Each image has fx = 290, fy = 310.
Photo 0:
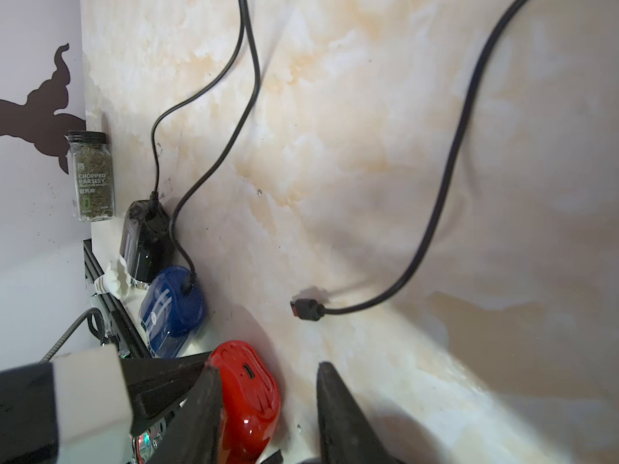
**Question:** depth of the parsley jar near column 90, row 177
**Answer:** It's 0.328 metres away.

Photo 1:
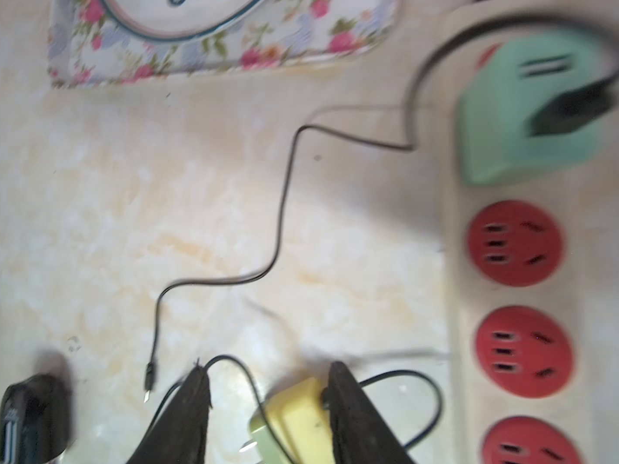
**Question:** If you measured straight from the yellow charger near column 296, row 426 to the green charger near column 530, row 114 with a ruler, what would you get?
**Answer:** About 0.173 metres apart.

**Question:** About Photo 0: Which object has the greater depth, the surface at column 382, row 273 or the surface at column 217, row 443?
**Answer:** The surface at column 382, row 273, it's more distant.

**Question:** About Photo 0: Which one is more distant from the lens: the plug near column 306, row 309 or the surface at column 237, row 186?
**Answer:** The farther one is the surface at column 237, row 186.

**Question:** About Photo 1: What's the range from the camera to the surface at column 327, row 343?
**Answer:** 0.195 metres, roughly.

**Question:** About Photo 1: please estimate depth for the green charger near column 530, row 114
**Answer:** It's roughly 0.102 metres from the lens.

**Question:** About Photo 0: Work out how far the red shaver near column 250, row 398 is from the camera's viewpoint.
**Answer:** Around 0.159 metres.

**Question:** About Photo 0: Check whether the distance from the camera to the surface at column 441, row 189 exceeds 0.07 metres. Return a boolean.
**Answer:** true

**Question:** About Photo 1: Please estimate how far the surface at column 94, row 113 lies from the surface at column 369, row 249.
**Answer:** I get 0.259 metres.

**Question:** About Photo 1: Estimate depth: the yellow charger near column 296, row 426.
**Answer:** 0.173 metres or so.

